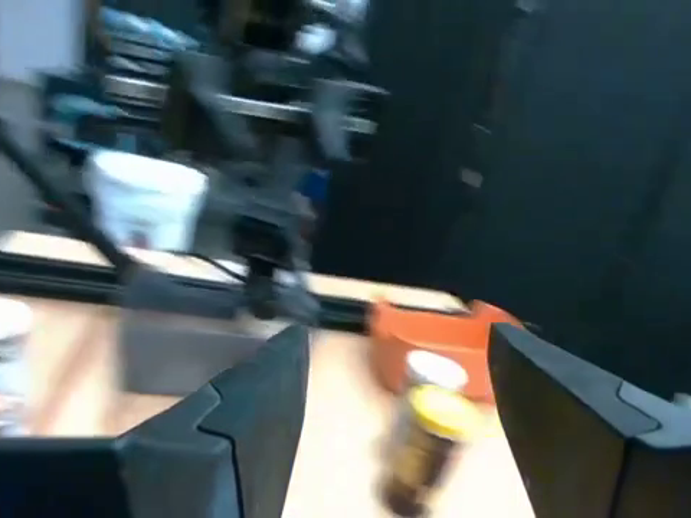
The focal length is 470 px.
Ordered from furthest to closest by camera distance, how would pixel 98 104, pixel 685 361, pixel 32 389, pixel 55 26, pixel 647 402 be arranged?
pixel 55 26 → pixel 98 104 → pixel 685 361 → pixel 32 389 → pixel 647 402

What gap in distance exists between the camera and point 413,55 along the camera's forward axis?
133.7 cm

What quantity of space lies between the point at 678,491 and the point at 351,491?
40.4 centimetres

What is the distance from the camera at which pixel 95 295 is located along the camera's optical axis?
581mm

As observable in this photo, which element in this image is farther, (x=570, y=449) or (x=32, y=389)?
(x=32, y=389)

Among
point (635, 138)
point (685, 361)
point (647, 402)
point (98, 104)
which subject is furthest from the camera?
point (98, 104)

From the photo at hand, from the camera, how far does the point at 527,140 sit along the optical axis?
126.1 cm

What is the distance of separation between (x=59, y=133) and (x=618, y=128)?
231.8cm

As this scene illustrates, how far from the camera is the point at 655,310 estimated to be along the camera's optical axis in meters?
1.50

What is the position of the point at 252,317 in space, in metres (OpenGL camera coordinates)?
(-0.092, -0.058, -0.464)

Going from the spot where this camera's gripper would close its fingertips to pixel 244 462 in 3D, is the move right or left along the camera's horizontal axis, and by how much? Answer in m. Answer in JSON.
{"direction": "left", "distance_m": 0.025}

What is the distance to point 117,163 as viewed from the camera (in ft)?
6.62

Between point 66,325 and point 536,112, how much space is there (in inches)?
46.58

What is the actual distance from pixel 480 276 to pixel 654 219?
542 mm

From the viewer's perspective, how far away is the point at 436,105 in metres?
1.33

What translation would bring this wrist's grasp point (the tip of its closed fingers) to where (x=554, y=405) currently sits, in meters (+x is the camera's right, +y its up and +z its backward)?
(0.021, -0.004, 0.037)

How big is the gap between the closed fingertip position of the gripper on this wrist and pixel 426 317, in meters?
0.57

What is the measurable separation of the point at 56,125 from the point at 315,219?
1.51m

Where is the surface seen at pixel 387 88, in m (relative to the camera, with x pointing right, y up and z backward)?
(0.126, 0.507, -1.383)

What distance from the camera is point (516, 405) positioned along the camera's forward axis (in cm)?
8.5

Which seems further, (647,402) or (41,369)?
(41,369)

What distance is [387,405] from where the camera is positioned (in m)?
0.54

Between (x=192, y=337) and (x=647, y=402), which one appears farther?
(x=192, y=337)

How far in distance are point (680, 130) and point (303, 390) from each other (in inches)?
60.82

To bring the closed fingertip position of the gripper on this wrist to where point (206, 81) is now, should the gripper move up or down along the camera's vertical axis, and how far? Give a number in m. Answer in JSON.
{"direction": "up", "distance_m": 0.124}

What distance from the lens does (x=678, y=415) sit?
2.52 inches

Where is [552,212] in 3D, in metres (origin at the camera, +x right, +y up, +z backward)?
(0.596, 0.135, -1.336)
